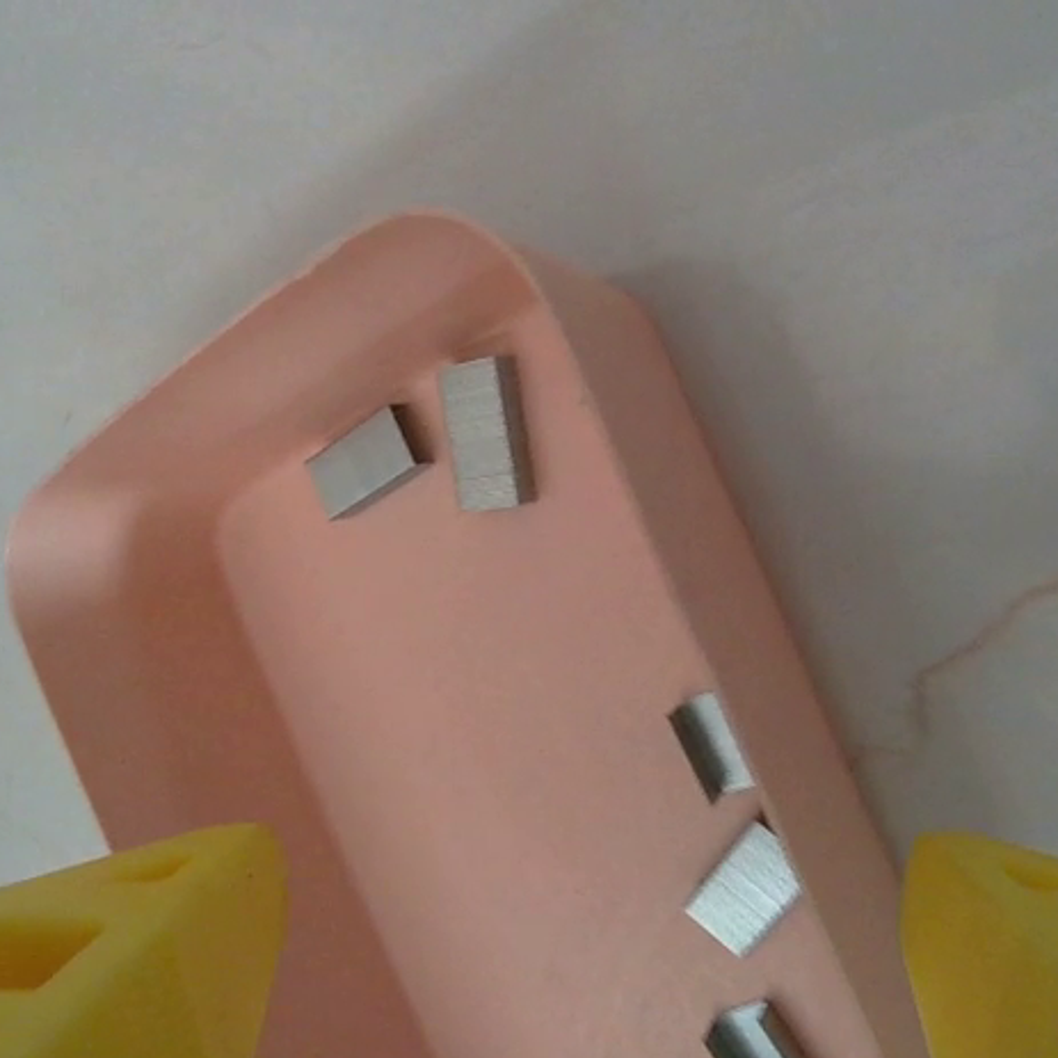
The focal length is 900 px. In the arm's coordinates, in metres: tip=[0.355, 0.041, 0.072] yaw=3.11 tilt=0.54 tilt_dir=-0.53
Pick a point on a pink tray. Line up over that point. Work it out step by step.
Pink tray: at (106, 663)
Where the gripper would land: (762, 689)
Gap right in the image ≈ -0.121 m
Gap up in the image ≈ -0.006 m (measured in the arm's xy plane; from this camera angle, the point appears above the landing spot)
Image right, in the arm's axes = (cos(yaw), sin(yaw)) = (cos(3.11), sin(3.11)) = (-1.000, 0.032)
Image up, in the arm's axes = (-sin(yaw), cos(yaw)) = (-0.032, -1.000)
Move = gap right * image right + gap up * image up = -0.121 * (-1.000, 0.032) + (-0.006) * (-0.032, -1.000) = (0.121, 0.002) m
Target = tip + move = (0.355, 0.041) + (0.121, 0.002) = (0.476, 0.043) m
Distance to move = sqrt(0.121^2 + 0.002^2) = 0.121 m
Lined up before the move (within 0.02 m)? 0.121 >= 0.02, so no
